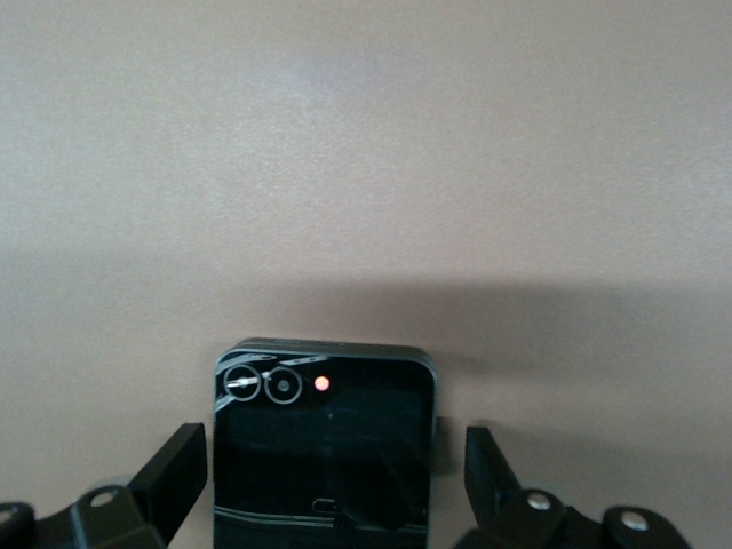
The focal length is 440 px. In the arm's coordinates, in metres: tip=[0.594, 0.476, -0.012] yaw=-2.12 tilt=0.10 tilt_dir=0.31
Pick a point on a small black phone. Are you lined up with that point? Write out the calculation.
Small black phone: pixel (324, 426)
Where the gripper would land: (339, 437)
Error right in the image ≈ -0.001 m
Error up in the image ≈ 0.015 m
Image right, in the arm's axes = (cos(yaw), sin(yaw)) = (cos(-2.12), sin(-2.12)) = (-0.522, -0.853)
Image up, in the arm's axes = (-sin(yaw), cos(yaw)) = (0.853, -0.522)
Move = error right · image right + error up · image up = -0.001 · (-0.522, -0.853) + 0.015 · (0.853, -0.522) = (0.013, -0.007) m
New position = tip + move = (0.594, 0.476) + (0.013, -0.007) = (0.607, 0.469) m
Distance to move = √(0.013² + (-0.007)²) = 0.015 m
Lined up (within 0.02 m)? 0.015 < 0.02, so yes
